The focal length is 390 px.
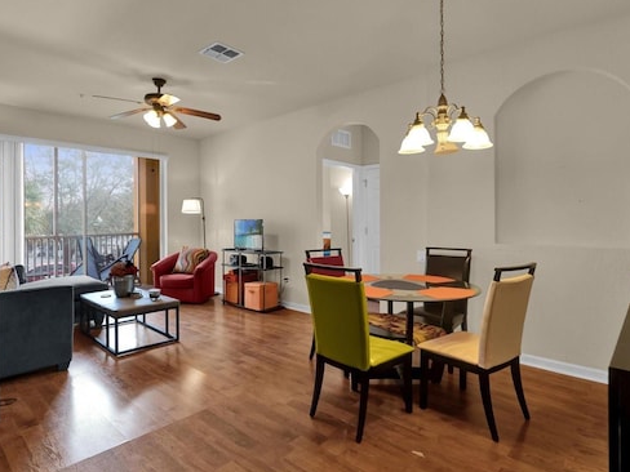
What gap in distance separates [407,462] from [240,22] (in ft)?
10.4

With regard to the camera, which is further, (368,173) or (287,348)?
(368,173)

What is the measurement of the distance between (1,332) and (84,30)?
2.43 meters

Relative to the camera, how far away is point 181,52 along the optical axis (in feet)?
11.4

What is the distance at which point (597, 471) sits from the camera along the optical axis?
1.94 metres

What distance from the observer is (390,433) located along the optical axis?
230 cm

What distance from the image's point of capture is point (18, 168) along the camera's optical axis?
21.3 feet

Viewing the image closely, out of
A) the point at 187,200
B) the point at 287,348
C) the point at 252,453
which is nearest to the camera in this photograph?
the point at 252,453

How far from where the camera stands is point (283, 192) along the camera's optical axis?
5.61 m

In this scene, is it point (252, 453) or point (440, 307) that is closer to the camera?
point (252, 453)

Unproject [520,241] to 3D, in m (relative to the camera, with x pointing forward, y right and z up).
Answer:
(3.50, 1.86, -0.05)

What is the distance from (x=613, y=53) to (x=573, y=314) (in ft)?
6.71

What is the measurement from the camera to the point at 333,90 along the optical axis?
452 centimetres

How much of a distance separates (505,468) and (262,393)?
62.4 inches

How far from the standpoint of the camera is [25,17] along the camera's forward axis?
9.43 feet

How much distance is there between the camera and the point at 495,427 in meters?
2.21

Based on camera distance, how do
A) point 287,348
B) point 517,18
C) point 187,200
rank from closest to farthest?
point 517,18, point 287,348, point 187,200

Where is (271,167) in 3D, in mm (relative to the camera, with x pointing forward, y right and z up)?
(5755, -647, 1034)

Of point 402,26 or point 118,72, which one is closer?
point 402,26

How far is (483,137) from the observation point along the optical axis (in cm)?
238

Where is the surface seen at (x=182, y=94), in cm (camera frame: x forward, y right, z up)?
(465, -160, 171)

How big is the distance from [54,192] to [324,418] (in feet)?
22.4

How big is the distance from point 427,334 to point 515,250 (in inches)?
50.4
